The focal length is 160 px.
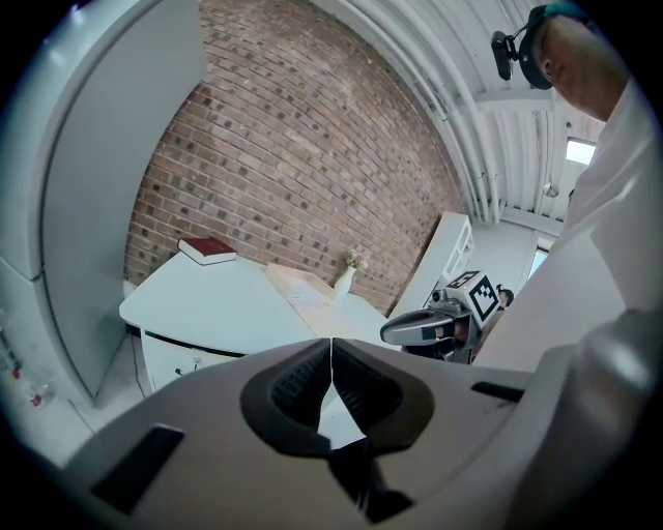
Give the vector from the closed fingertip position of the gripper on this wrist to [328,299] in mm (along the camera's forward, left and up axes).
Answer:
(820, 45, -163)

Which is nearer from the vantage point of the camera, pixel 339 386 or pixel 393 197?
pixel 339 386

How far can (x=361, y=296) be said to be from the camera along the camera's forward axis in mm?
1467

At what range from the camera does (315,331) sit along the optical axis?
0.54 metres

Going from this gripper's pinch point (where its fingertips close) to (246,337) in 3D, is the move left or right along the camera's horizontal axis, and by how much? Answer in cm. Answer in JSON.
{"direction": "left", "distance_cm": 24.3}

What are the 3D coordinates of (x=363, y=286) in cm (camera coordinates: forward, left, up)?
(142.9, -25.9, -20.7)

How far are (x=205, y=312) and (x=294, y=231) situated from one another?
69.1 cm

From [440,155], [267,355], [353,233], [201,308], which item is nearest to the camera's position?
[267,355]

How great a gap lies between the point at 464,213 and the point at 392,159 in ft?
6.52

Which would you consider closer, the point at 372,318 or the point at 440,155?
the point at 372,318

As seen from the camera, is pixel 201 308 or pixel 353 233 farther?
pixel 353 233

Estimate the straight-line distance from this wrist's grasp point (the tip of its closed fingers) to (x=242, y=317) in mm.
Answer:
437

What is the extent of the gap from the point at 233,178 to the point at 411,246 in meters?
1.67

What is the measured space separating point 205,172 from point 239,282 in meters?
0.60

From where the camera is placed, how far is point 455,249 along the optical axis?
1.45 meters

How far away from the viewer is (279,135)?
0.69 meters

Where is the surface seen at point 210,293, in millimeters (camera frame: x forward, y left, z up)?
(424, 400, -96)

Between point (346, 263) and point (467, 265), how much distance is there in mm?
2254

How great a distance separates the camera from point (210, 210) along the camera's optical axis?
673mm

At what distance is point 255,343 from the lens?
1.186ft

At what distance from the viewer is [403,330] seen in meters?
0.22

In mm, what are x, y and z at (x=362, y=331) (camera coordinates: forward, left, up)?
(744, -135, -342)

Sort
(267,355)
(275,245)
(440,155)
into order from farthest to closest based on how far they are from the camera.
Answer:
(440,155) > (275,245) > (267,355)

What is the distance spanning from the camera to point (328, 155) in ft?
2.85

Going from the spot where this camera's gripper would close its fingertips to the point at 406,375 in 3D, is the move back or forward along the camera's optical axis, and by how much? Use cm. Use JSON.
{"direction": "back", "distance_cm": 5.1}

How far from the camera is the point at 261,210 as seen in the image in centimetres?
80.4

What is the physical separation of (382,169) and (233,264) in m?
1.21
